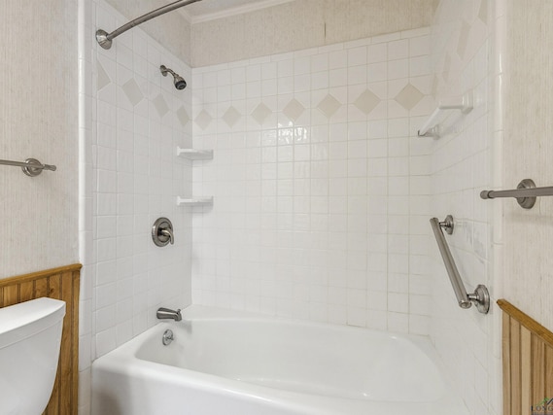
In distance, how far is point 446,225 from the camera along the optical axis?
127 cm

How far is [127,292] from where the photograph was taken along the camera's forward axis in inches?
57.7

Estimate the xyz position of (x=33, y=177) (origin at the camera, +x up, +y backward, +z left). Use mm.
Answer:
(111, -1043, 898)

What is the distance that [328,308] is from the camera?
5.88ft

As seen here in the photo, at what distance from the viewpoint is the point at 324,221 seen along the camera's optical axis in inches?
70.5

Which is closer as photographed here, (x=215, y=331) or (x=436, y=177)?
(x=436, y=177)

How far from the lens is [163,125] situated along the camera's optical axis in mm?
1743

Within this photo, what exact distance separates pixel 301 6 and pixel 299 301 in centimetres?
183

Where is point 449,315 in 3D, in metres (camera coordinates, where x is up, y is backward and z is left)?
(-0.47, -1.30, -0.75)

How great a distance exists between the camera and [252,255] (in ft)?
6.34

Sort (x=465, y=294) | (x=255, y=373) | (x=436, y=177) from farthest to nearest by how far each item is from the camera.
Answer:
1. (x=255, y=373)
2. (x=436, y=177)
3. (x=465, y=294)

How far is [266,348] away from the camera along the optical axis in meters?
1.79

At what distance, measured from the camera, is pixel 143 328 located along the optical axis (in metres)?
1.56

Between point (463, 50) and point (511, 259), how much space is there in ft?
2.58

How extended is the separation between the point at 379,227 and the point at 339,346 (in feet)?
2.35

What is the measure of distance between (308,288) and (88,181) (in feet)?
4.34

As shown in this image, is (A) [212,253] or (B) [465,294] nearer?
(B) [465,294]

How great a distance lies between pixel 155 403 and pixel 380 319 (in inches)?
48.2

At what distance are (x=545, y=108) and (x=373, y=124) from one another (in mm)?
1076

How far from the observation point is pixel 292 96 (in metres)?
1.84

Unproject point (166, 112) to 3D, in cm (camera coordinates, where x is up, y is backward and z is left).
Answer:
(59, -177, 68)

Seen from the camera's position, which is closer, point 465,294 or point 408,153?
point 465,294

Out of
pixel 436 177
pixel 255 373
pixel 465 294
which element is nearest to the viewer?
pixel 465 294
